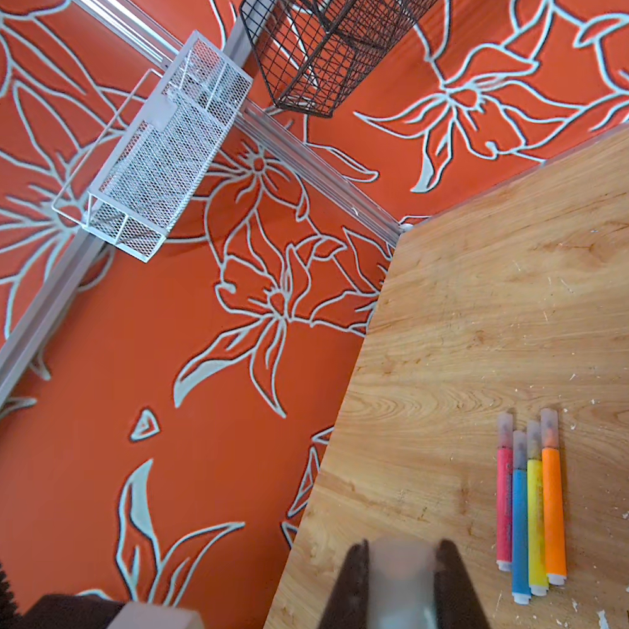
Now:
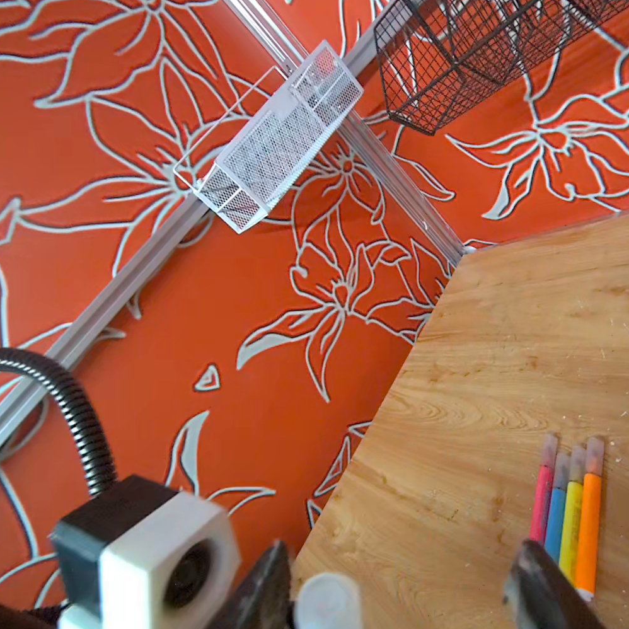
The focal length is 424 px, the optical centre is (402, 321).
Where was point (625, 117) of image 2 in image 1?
[530, 61]
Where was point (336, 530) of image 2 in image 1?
[312, 550]
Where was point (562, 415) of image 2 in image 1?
[514, 388]
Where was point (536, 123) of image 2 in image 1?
[443, 83]
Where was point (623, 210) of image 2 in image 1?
[548, 159]
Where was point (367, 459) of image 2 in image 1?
[333, 469]
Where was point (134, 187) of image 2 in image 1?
[11, 235]
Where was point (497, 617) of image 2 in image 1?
hidden
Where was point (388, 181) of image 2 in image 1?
[306, 172]
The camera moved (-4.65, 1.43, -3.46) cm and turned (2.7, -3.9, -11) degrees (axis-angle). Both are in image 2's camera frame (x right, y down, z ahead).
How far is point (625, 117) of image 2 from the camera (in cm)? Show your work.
Same point in image 1: (530, 61)
Lens distortion: small, but non-square pixels can throw off triangulation
Depth ≈ 54.2 cm
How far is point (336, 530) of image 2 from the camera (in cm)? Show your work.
Same point in image 1: (312, 550)
Lens distortion: small, but non-square pixels can throw off triangulation
Depth ≈ 62.9 cm
